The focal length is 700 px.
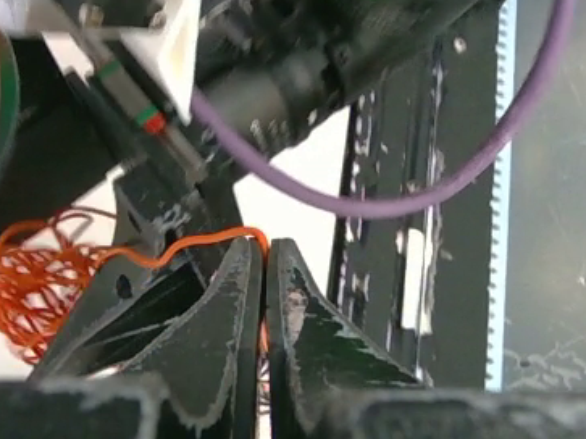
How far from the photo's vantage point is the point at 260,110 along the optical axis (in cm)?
23.9

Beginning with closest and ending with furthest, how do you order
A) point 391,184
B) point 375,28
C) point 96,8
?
point 96,8, point 375,28, point 391,184

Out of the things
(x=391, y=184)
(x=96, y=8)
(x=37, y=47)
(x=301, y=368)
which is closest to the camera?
(x=301, y=368)

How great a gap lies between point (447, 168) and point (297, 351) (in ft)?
1.51

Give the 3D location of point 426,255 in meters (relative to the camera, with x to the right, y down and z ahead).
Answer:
(0.096, 0.025, 0.511)

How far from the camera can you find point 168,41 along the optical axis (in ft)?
0.61

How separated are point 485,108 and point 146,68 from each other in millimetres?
400

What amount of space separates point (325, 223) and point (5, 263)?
255mm

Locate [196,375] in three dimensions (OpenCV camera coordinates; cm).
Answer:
(-1.1, 1.7, 7.8)

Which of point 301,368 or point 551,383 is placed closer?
point 301,368

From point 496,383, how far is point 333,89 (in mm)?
329

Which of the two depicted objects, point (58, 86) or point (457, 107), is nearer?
point (58, 86)

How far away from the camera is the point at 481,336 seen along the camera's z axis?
0.51 metres

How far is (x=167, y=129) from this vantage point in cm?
20.5

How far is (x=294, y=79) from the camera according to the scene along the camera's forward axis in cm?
24.2

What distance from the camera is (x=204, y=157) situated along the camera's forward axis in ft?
0.67

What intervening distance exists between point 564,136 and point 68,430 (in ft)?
1.92

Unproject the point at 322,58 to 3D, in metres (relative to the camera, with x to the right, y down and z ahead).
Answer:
(0.010, -0.057, 0.244)

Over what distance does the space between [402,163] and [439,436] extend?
498 millimetres

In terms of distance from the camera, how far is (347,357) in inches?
3.36

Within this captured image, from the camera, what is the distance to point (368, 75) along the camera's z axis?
25.0 centimetres

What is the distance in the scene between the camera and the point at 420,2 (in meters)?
0.19

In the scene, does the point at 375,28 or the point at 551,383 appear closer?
the point at 375,28
